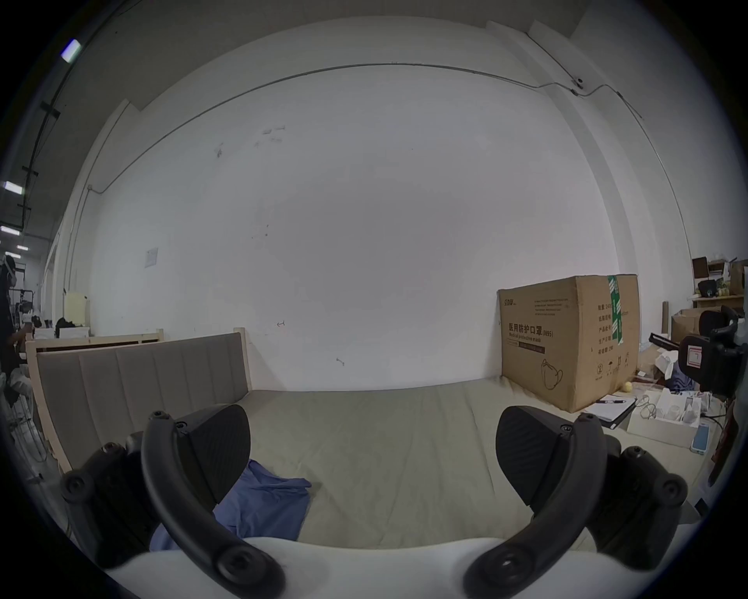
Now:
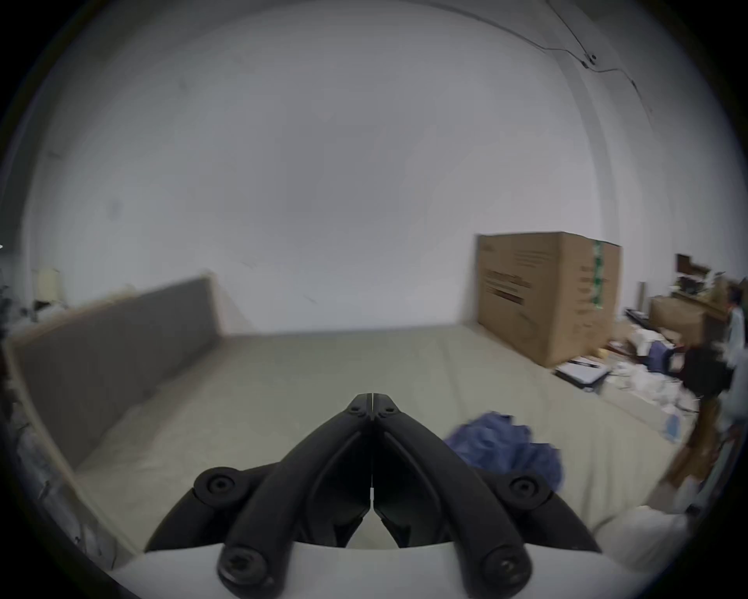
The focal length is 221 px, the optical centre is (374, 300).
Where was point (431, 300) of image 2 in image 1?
[456, 357]
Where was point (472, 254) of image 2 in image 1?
[496, 310]
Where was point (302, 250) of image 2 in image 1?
[330, 312]
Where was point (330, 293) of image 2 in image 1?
[356, 354]
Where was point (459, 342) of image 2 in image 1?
[486, 397]
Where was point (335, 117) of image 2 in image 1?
[356, 183]
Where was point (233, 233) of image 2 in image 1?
[263, 293]
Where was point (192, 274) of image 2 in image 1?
[225, 332]
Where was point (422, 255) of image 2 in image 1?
[445, 313]
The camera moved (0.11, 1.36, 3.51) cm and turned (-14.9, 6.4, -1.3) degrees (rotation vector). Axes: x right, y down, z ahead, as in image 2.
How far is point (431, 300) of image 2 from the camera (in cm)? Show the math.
Match in image 1: (456, 357)
Lens distortion: small
Corrected for the turn = (456, 357) rotated by (14.9, -6.4, 1.3) degrees = (426, 299)
Shift in x = 426 - 431 = -5 px, too small to triangulate
Depth by eye: about 120.5 cm
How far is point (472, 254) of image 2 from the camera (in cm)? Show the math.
Match in image 1: (496, 310)
Lens distortion: too large to triangulate
Depth by eye: about 118.4 cm
